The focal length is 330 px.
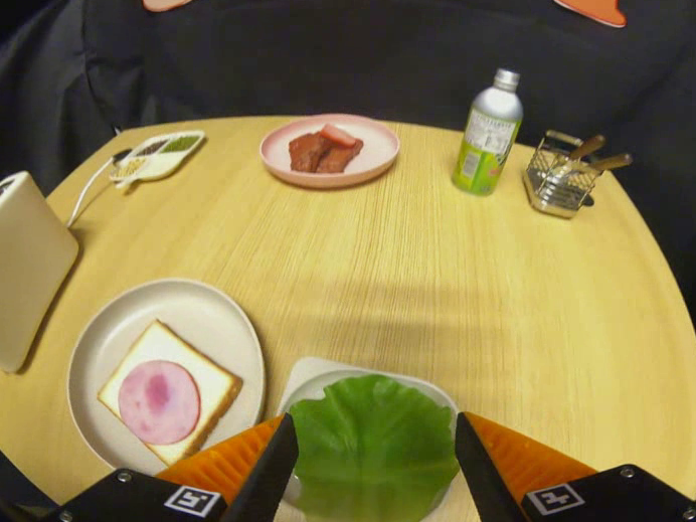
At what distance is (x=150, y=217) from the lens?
39.3cm

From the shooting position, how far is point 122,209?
0.413m

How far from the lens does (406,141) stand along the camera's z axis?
1.667 ft

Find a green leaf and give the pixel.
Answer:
(371, 455)

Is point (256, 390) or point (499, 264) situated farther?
point (499, 264)

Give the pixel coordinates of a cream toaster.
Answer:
(8,286)

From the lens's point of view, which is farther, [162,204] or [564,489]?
[162,204]

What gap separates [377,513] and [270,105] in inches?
31.59

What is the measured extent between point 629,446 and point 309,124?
2.154 ft

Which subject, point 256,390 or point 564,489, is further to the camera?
point 256,390

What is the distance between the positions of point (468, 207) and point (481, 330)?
0.615 feet

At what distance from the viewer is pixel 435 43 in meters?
0.448

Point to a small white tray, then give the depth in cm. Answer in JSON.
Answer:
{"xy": [315, 378], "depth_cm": 23.6}

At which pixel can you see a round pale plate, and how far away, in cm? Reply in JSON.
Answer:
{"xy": [199, 310], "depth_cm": 27.9}

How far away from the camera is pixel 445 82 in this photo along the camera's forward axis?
50.7cm

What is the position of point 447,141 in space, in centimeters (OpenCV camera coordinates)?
(16.4, -23.9, 51.5)

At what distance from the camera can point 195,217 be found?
0.385 meters

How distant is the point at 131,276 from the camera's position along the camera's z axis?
0.324 metres

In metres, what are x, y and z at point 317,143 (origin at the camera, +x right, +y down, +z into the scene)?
(-0.045, -0.187, 0.429)

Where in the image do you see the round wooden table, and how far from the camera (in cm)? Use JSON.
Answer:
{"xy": [429, 286], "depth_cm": 30.1}

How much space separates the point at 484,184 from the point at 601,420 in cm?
33.9

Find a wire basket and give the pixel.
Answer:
(560, 179)

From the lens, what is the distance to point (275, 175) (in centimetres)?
43.7
